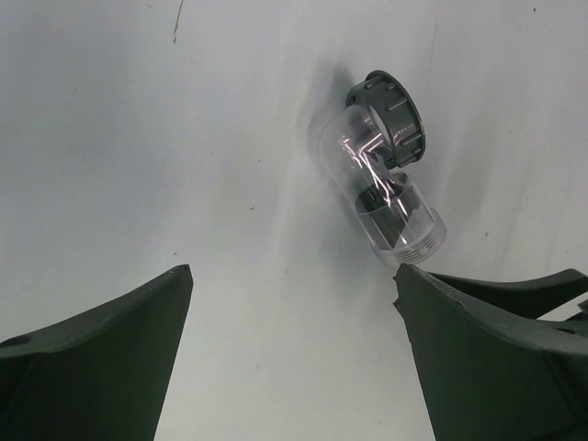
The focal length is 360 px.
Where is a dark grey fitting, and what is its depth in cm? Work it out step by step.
Pixel: (377, 137)
Endpoints: (347, 97), (436, 249)
Apparent span = √((436 - 347)² + (249 - 97)²) = 176 px
Real span ≈ 12.1 cm
Depth = focal length × real span / apparent span = 360 × 12.1 / 176 = 24.8 cm
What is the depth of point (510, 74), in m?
0.35
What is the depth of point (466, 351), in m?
0.09
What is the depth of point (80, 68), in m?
0.19
